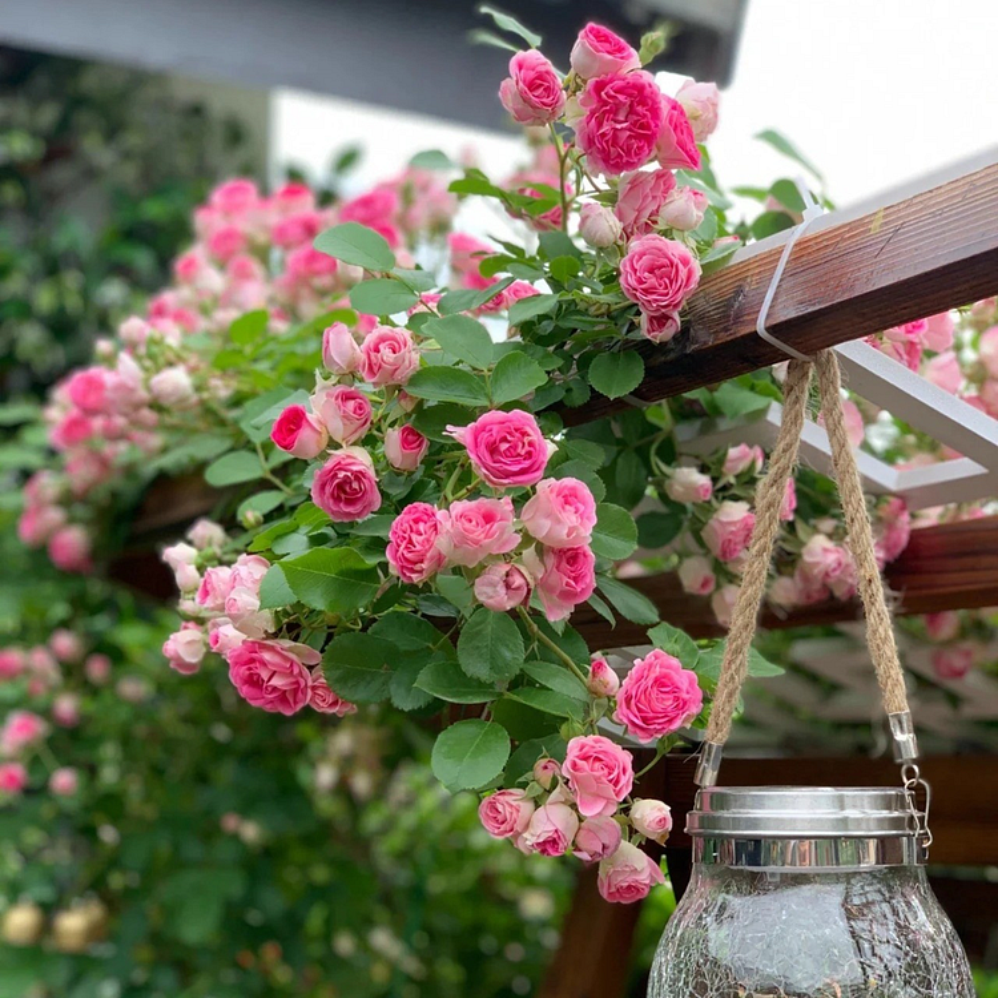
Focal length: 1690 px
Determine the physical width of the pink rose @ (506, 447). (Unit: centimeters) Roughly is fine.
4 cm.
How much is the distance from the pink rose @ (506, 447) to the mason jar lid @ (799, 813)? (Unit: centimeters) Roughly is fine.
18 cm.
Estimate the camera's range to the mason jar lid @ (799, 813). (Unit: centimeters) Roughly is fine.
63 cm.
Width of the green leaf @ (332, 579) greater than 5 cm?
No.
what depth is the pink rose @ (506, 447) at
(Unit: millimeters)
669 mm.
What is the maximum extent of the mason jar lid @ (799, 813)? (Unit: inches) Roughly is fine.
3 in.
